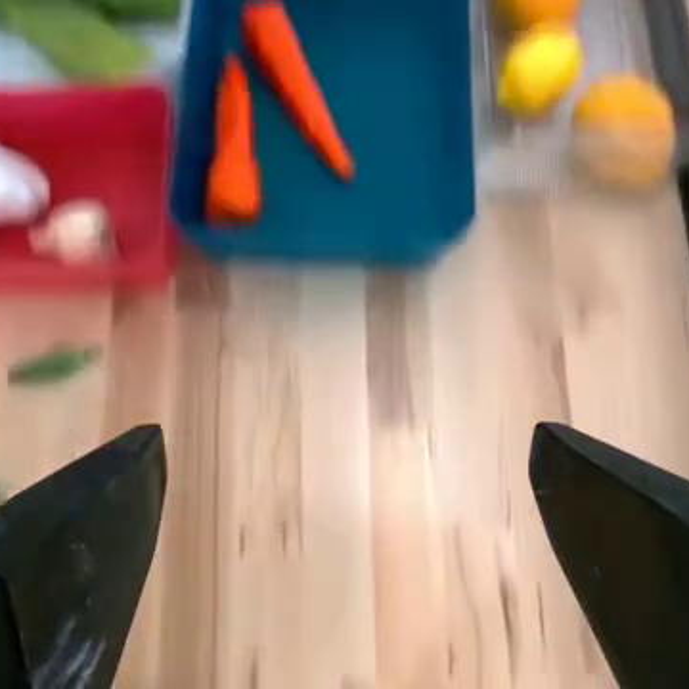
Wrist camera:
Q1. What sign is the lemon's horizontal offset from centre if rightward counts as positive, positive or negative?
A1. Positive

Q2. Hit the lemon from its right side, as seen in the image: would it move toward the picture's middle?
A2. Yes

